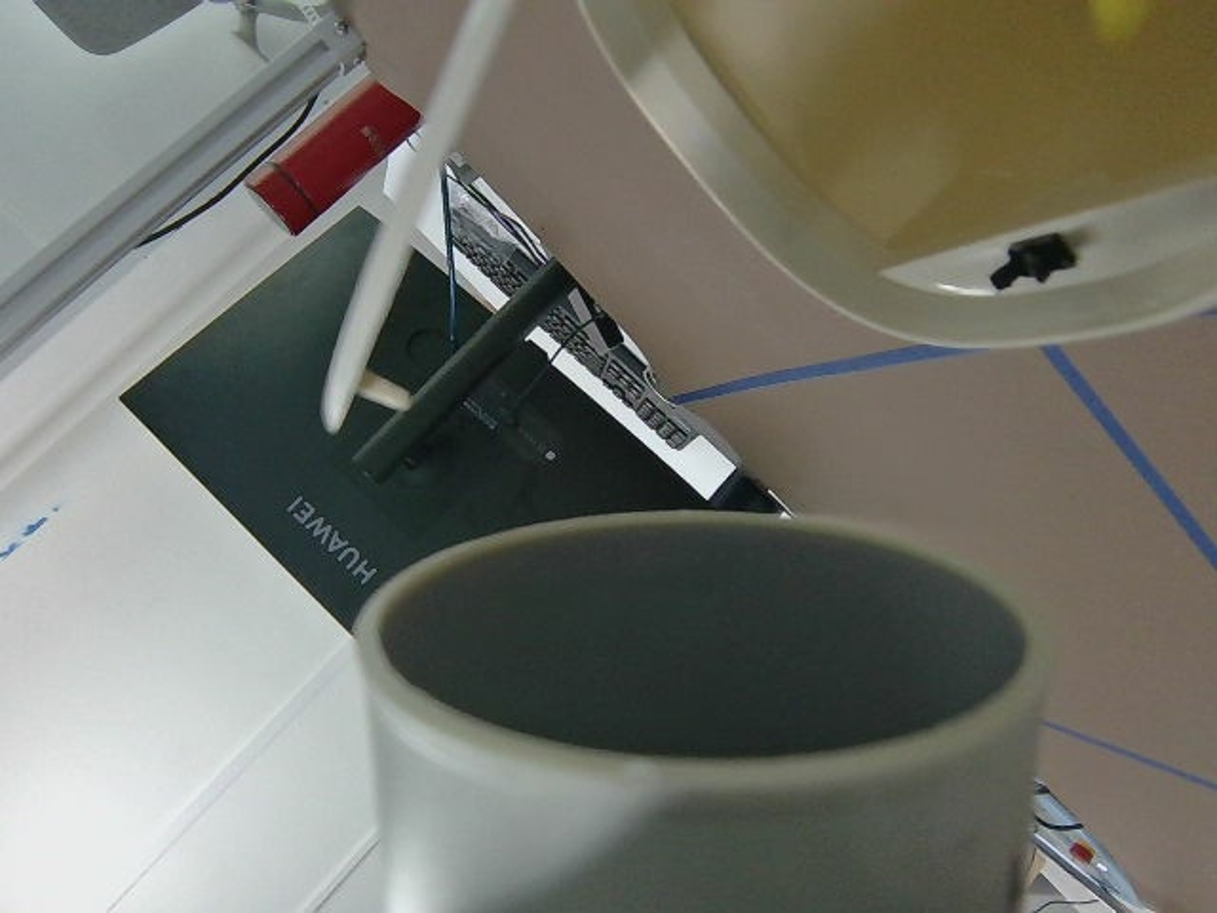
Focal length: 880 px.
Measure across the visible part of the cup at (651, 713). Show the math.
Physical size ≈ 7.7 cm
Edge pixels: (369, 713), (1039, 713)
Size in the image = 1039 - 369 = 670 px
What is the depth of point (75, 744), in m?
2.31
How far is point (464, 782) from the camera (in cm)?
8.4
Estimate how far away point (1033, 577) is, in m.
0.56
